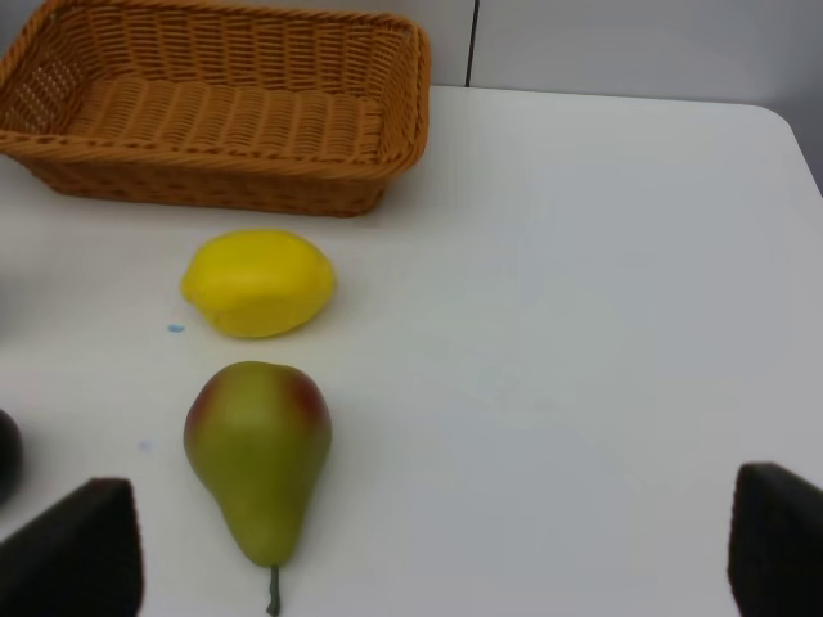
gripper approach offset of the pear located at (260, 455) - 21 centimetres
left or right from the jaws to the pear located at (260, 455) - left
